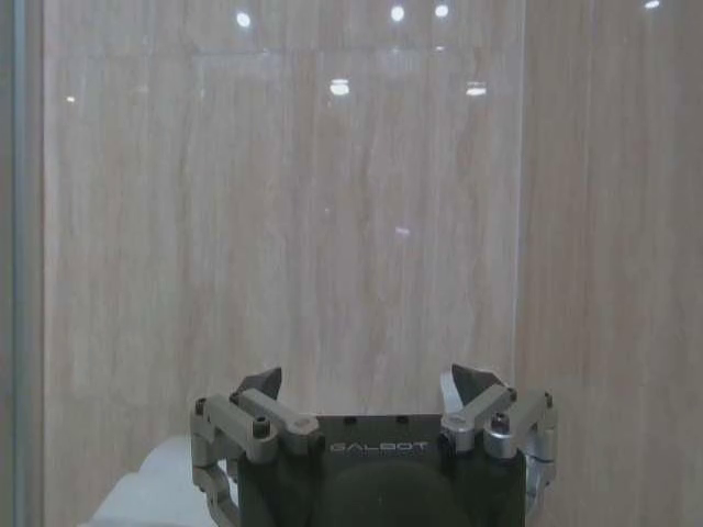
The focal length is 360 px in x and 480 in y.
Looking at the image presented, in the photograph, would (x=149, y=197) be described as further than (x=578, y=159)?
Yes

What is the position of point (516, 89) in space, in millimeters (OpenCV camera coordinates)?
(320, -262, 700)

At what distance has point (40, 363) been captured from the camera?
0.832 meters

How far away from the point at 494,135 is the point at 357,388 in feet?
1.553

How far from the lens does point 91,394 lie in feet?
2.701

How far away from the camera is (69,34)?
84.8cm

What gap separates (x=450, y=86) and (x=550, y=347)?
41.7cm

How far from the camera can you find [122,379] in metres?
0.812

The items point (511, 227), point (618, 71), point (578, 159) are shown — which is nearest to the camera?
point (618, 71)

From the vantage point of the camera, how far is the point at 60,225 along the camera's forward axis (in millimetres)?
833

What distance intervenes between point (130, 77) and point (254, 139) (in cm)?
32.8

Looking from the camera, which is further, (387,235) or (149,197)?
(149,197)

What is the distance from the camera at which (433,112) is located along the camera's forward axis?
719 millimetres

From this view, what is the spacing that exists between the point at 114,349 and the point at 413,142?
2.486 feet

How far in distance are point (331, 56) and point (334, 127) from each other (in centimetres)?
11.2

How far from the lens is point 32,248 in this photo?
2.673ft

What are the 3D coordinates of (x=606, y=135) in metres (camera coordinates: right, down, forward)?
(0.298, -0.116, 0.417)

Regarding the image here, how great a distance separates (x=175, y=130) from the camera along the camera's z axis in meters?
0.790

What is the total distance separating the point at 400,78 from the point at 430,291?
1.086ft

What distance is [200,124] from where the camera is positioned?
0.781 metres

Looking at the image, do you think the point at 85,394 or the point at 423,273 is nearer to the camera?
the point at 423,273

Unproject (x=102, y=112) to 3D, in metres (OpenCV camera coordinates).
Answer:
(-0.585, -0.268, 0.820)

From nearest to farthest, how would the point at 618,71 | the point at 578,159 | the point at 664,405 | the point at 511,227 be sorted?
the point at 664,405, the point at 618,71, the point at 578,159, the point at 511,227
